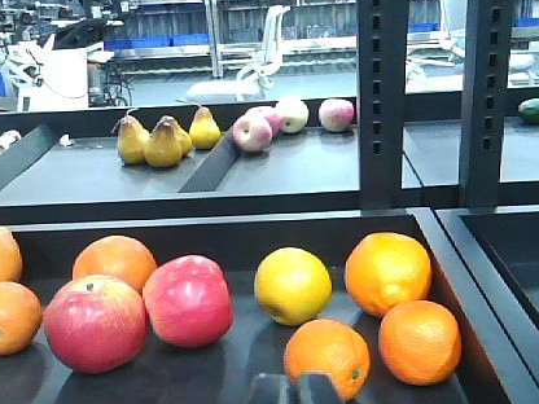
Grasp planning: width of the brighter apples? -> About 0.091 m
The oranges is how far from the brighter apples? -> About 0.217 m
